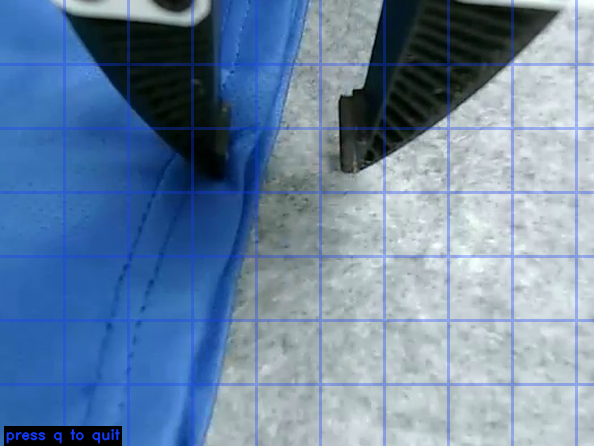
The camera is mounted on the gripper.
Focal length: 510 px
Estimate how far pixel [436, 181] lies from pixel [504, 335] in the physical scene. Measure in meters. ~0.039 m
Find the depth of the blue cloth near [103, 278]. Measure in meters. ~0.112 m
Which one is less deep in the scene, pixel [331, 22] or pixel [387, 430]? pixel [387, 430]
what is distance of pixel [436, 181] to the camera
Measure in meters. ~0.123 m
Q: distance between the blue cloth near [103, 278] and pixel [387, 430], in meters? ~0.067 m
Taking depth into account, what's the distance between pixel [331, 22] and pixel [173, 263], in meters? ~0.081 m
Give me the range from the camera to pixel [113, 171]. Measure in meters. ~0.122 m
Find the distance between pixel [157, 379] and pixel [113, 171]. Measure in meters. ~0.049 m
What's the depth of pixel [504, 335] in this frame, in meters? ~0.106 m
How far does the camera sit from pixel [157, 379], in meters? ~0.104 m
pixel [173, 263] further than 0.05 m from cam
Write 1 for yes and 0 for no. 1
